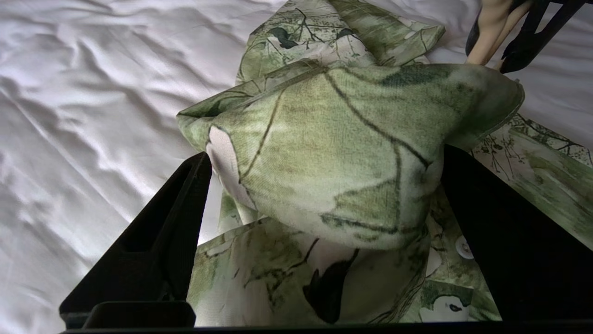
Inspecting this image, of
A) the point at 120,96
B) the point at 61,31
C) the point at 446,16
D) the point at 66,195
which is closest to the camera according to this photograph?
the point at 66,195

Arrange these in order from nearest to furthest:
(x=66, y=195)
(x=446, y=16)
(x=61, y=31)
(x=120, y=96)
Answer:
(x=66, y=195) < (x=120, y=96) < (x=61, y=31) < (x=446, y=16)

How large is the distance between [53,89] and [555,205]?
0.471m

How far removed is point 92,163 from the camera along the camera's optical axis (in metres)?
0.254

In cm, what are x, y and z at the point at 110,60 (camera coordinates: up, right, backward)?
(11.6, -19.2, -30.9)

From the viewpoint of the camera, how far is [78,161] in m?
0.254

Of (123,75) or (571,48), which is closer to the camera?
(123,75)

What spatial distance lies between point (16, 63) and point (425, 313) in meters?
0.430

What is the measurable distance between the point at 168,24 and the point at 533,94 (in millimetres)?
406

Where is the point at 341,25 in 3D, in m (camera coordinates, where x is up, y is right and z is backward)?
(0.150, 0.046, -0.306)

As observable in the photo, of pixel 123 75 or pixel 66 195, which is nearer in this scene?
pixel 66 195

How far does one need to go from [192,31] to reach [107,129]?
146 mm

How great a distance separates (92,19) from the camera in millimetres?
337

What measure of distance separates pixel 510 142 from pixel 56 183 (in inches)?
16.05

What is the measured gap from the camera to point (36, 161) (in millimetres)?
251

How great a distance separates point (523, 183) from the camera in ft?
0.864

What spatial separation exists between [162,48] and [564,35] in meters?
0.477

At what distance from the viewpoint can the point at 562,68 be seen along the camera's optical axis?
0.337 metres

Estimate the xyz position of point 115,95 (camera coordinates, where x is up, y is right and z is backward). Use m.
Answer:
(0.073, -0.172, -0.285)

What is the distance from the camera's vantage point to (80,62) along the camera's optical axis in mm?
307

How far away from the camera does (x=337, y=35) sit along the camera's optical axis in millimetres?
301

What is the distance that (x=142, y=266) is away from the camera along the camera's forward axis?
2.34 inches

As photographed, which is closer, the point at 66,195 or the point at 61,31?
the point at 66,195
